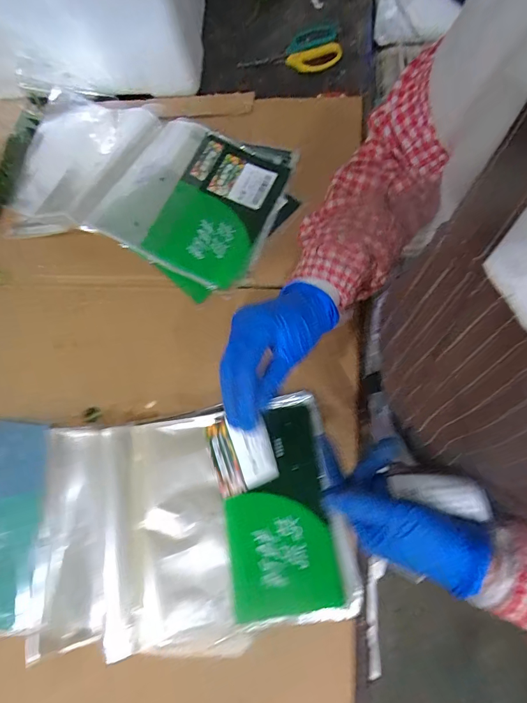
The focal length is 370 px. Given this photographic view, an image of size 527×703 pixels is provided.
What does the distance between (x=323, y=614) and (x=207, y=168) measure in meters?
0.510

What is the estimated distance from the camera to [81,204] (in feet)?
1.501

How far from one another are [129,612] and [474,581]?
30.1 centimetres

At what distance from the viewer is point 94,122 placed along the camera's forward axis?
0.512 meters

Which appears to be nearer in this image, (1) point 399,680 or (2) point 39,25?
(2) point 39,25

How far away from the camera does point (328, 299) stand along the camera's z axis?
1.021 ft

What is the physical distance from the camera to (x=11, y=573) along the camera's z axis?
386 mm

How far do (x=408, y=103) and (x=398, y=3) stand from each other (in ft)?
1.139

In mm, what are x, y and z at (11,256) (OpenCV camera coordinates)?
(-327, -124, 481)

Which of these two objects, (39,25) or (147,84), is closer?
(39,25)

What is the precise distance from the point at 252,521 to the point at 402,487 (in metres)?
0.158

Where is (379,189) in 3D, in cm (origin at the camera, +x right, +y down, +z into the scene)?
(10.1, -14.1, 32.4)

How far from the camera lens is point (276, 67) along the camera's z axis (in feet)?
1.652

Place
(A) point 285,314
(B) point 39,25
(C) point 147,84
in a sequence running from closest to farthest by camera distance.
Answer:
(A) point 285,314
(B) point 39,25
(C) point 147,84

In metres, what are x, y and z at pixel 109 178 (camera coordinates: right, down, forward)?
(-0.195, -0.220, 0.470)

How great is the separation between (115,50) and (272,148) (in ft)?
0.730

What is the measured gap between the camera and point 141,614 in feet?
1.148

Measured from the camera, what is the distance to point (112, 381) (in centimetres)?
44.2

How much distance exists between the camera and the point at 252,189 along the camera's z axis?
1.552 feet

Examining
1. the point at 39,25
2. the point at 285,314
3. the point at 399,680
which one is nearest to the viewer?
the point at 285,314

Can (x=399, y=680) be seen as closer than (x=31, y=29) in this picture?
No

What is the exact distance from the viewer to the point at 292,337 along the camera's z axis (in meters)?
0.298

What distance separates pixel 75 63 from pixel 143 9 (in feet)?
0.394
